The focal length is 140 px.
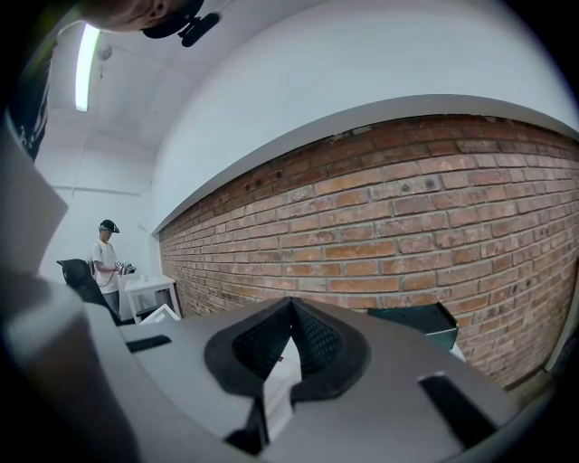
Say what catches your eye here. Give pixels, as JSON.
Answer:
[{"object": "person", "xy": [108, 258]}]

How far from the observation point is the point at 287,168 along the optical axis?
55.3 cm

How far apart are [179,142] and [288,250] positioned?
5.015ft

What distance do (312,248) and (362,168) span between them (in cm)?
33.1

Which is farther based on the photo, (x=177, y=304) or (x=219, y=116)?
(x=177, y=304)

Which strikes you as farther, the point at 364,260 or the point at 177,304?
the point at 177,304

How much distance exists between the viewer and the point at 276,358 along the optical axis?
0.08 m

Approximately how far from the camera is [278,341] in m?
0.08

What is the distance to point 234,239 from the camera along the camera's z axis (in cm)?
71.5

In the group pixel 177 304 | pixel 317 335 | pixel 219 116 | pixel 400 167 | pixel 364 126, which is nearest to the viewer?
pixel 317 335

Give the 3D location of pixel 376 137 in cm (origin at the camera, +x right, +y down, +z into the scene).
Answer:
(30.1, -33.0, 37.6)

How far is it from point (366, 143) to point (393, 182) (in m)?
0.17

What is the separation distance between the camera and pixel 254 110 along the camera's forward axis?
18.28 inches

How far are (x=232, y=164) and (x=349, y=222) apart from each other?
51.8cm

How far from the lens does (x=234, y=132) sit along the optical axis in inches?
20.50

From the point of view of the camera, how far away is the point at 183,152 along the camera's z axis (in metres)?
0.89

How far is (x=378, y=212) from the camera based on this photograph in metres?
0.39

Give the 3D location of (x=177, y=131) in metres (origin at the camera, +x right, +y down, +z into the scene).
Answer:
(-1.325, -1.170, 1.115)
